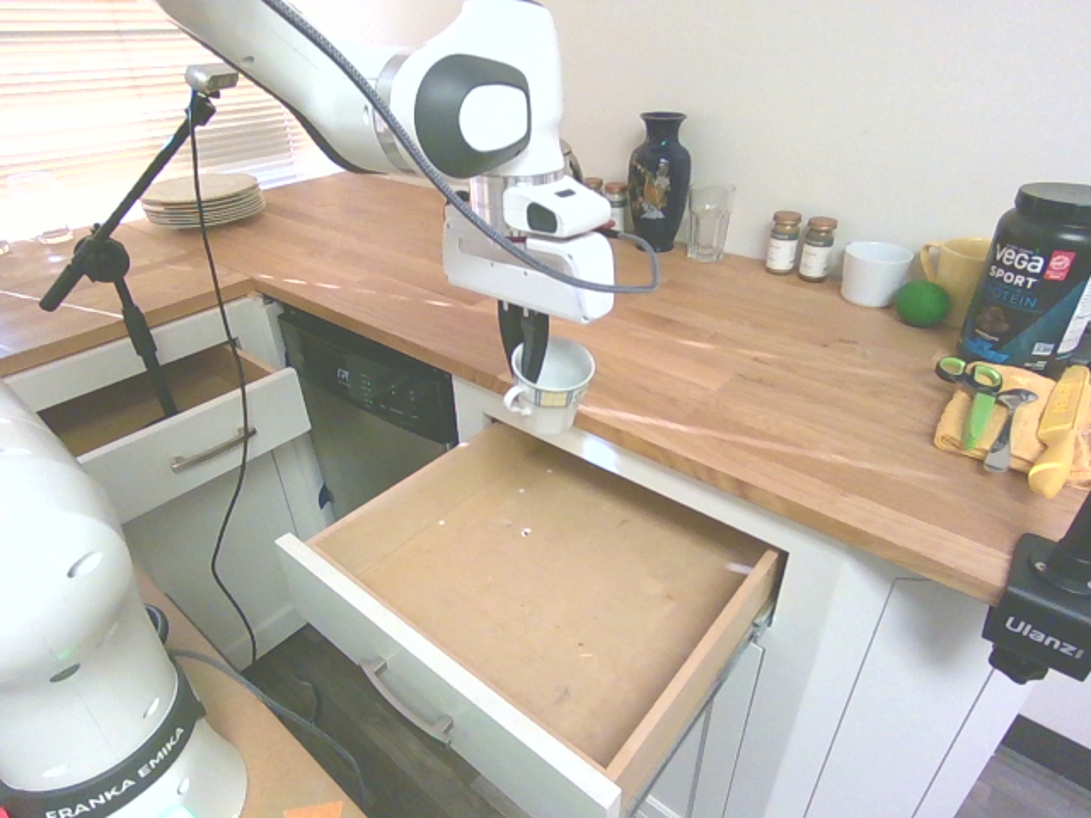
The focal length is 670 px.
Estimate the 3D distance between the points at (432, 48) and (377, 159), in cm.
9.3
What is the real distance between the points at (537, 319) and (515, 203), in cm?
12.1
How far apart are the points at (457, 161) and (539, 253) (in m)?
0.13
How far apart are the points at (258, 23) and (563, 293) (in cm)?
30.3
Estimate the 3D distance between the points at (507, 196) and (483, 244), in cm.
8.6
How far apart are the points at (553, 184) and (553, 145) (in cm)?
3.2
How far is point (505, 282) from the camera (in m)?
0.64
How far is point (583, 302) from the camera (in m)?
0.58
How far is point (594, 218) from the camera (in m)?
0.57
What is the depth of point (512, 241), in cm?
60.4
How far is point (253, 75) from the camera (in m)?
0.48
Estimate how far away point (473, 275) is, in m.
0.67
